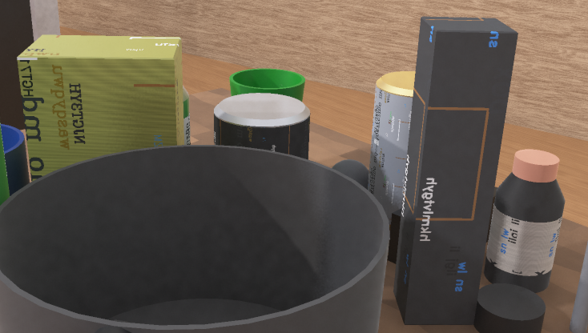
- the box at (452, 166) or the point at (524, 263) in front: the box at (452, 166)
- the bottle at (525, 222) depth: 0.507 m
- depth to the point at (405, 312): 0.482 m
